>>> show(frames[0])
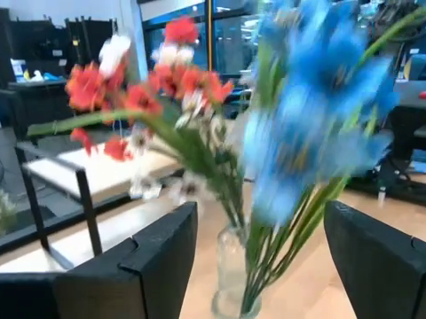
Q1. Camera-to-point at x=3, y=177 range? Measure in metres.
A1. 2.65 meters

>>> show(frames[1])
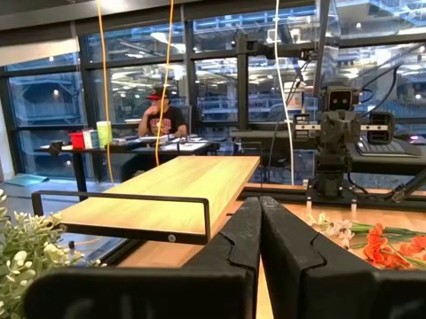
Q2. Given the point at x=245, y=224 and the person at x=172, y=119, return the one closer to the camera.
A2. the point at x=245, y=224

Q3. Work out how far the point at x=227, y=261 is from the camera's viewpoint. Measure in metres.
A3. 0.06 meters

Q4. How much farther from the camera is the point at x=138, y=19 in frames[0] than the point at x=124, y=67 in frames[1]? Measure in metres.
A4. 0.82 meters

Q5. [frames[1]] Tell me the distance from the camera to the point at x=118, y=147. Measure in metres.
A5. 2.30 meters

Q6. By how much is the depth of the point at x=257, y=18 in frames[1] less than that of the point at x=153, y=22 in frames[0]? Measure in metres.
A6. 1.18 meters

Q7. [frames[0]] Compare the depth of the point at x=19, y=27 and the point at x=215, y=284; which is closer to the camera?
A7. the point at x=215, y=284

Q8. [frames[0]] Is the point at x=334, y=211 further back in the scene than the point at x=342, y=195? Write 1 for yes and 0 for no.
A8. 0

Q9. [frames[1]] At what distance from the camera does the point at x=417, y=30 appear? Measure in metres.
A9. 2.75 meters

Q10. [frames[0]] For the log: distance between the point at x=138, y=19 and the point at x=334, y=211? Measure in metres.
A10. 4.82 meters

